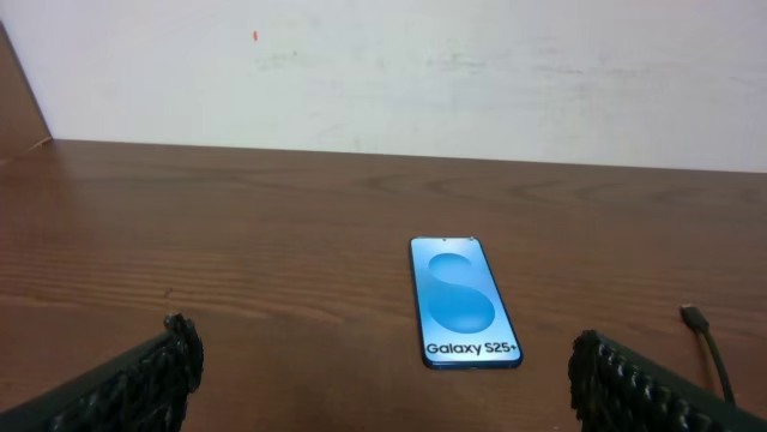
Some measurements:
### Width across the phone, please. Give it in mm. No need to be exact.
Approx. 74 millimetres

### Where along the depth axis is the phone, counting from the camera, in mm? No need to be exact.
Approx. 296 millimetres

